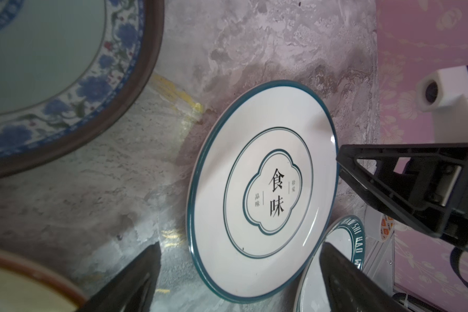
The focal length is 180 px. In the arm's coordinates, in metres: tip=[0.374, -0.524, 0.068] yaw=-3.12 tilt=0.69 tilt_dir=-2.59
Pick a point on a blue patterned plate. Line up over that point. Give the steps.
Blue patterned plate: pixel (58, 65)
Going straight down, the gripper lands at: (208, 223)
Gap right in the picture ≈ -0.066 m
Gap up in the picture ≈ 0.088 m
Picture right, in the arm's axes = (cos(yaw), sin(yaw)) = (cos(-3.12), sin(-3.12)) = (-1.000, -0.022)
Picture up, in the arm's axes = (-sin(yaw), cos(yaw)) = (0.022, -1.000)
Move = gap right * picture right + gap up * picture up = -0.066 * (-1.000, -0.022) + 0.088 * (0.022, -1.000) = (0.068, -0.087) m
New position = tip + move = (0.374, -0.524) + (0.068, -0.087) = (0.442, -0.611) m
Length of the move = sqrt(0.068^2 + (-0.087)^2) = 0.110 m
Lined up before moving (within 0.02 m)? 0.110 >= 0.02, so no
